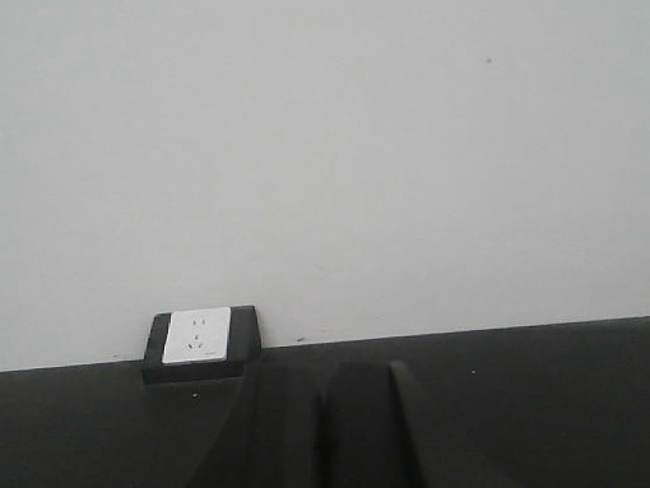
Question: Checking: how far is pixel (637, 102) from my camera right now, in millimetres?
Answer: roughly 807 millimetres

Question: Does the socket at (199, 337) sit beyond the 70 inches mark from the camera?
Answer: no

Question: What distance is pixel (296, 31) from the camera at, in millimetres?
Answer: roughly 814 millimetres

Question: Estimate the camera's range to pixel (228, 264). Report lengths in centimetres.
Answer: roughly 88.8 centimetres

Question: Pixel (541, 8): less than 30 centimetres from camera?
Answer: no

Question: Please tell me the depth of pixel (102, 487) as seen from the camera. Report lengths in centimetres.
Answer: roughly 61.2 centimetres

